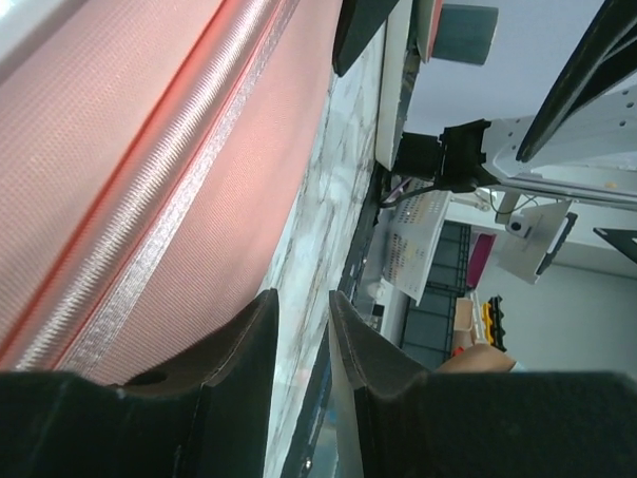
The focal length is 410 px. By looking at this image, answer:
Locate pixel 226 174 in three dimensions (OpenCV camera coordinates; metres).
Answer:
(-0.025, -0.018, 0.113)

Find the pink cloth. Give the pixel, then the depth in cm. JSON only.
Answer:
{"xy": [166, 148], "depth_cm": 8.4}

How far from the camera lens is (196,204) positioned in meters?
0.101

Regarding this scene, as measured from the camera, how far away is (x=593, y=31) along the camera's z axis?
133 millimetres

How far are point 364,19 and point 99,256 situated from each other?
162 millimetres

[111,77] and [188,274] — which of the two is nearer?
[111,77]

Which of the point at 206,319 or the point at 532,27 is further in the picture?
the point at 532,27

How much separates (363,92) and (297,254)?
157mm

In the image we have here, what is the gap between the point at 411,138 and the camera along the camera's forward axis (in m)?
0.578

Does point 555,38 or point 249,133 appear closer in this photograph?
point 249,133

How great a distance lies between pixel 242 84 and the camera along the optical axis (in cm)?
11.0

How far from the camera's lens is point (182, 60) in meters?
0.085

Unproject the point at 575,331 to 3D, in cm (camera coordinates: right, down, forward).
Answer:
(174.2, 63.0, 277.3)

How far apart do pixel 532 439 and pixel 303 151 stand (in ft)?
0.527

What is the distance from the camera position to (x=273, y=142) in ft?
0.471

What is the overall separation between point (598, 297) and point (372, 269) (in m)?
2.904

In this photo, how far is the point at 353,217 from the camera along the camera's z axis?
391mm

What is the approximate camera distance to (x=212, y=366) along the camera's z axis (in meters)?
0.079
